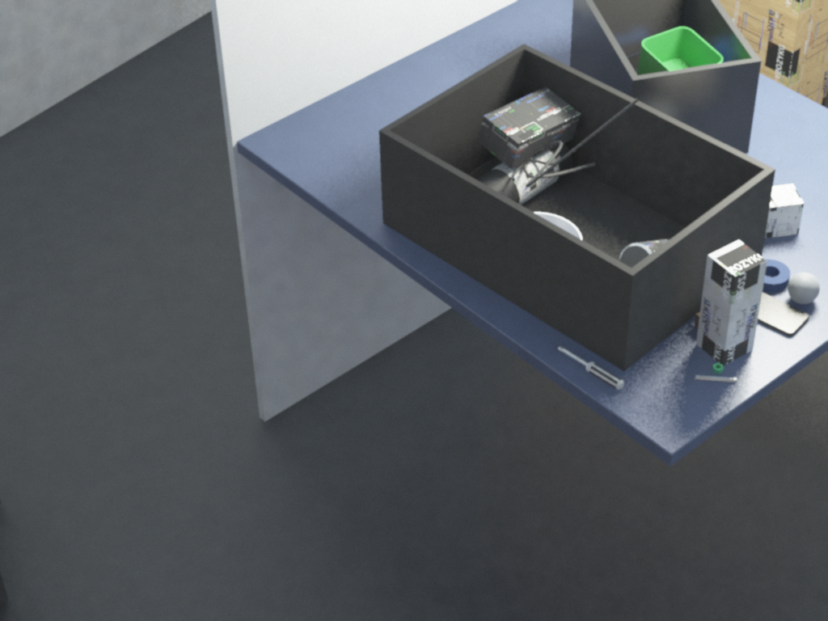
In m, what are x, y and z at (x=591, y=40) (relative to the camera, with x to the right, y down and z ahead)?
(0.363, -0.552, 3.374)

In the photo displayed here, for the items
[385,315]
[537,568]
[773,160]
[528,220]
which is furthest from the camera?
[385,315]

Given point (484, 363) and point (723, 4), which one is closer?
point (484, 363)

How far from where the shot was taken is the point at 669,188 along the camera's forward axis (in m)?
3.134

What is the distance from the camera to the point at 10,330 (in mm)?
4203

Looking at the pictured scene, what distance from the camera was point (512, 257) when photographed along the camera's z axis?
9.645 feet

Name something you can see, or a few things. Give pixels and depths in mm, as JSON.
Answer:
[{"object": "box", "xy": [528, 127], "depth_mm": 3132}]

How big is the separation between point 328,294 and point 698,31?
104.7 cm

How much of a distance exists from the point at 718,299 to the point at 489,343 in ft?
4.494

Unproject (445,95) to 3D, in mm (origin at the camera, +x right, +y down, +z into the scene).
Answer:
(60, -407, 3122)

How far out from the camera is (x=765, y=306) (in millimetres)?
2976

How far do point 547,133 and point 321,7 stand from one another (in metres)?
0.572

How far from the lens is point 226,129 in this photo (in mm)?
3388

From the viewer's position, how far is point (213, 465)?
12.594 feet

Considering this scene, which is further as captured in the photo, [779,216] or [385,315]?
[385,315]

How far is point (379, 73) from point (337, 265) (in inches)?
19.39

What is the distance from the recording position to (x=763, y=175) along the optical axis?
9.567ft

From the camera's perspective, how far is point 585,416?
12.896ft
